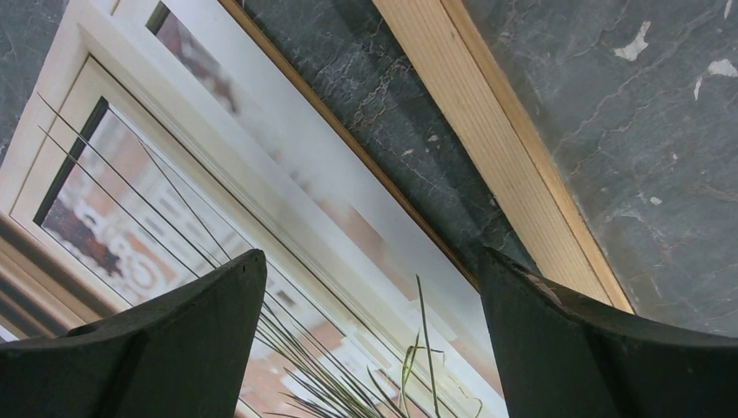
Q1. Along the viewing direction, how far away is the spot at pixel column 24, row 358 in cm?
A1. 4.7

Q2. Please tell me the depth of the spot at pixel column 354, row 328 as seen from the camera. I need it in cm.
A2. 18.4

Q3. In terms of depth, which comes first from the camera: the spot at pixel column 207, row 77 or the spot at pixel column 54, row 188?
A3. spot at pixel column 207, row 77

